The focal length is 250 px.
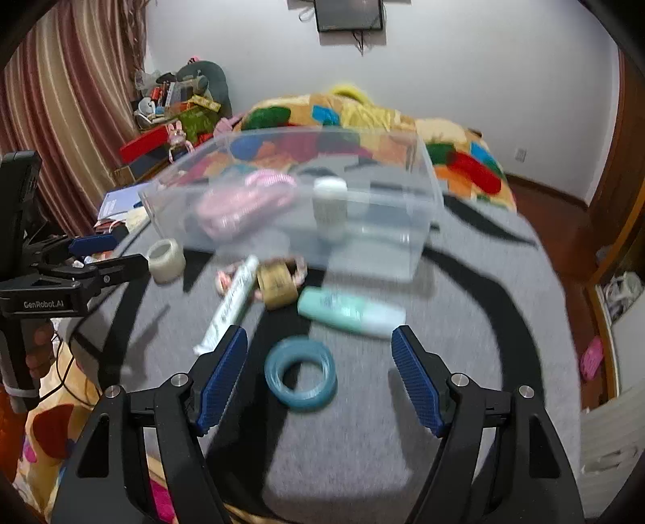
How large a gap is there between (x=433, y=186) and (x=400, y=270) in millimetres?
67

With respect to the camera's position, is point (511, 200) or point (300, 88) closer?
point (511, 200)

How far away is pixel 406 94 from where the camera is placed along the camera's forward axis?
49.03 inches

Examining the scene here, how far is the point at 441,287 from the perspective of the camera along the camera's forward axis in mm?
175

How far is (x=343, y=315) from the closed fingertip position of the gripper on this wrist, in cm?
3.0

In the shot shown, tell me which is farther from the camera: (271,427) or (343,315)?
(343,315)

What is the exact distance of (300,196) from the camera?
0.153 m

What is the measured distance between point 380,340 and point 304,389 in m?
0.057

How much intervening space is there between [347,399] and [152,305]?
17.9 centimetres

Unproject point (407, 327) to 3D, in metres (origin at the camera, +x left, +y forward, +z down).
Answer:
(-0.042, 0.108, 0.028)

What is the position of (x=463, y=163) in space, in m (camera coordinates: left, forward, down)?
(-0.373, 0.512, -0.266)

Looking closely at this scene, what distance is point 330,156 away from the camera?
279 millimetres

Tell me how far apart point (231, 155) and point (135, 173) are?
1019mm

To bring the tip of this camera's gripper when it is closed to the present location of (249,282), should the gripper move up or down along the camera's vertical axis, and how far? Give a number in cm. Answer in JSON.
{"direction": "up", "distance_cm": 2.6}

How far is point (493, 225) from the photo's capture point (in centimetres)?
22.3

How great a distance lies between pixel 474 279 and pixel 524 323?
0.058 m

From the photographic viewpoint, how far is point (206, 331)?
166 millimetres

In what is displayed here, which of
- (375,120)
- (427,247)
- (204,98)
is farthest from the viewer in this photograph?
(204,98)

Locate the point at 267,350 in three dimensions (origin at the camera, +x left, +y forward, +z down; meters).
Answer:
(0.032, 0.153, 0.053)

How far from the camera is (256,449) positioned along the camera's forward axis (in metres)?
0.107

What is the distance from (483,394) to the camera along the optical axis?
0.203 ft

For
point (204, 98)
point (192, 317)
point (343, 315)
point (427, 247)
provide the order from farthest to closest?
point (204, 98)
point (427, 247)
point (192, 317)
point (343, 315)

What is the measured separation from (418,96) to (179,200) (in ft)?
5.474

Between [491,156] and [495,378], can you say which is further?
[491,156]

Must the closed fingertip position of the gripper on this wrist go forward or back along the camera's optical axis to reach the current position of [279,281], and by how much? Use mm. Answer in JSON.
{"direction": "forward", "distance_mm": 45}

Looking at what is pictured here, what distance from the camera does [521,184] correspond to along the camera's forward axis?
1.355m

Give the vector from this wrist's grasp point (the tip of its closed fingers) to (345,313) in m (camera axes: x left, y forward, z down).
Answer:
(-0.017, 0.025, -0.008)
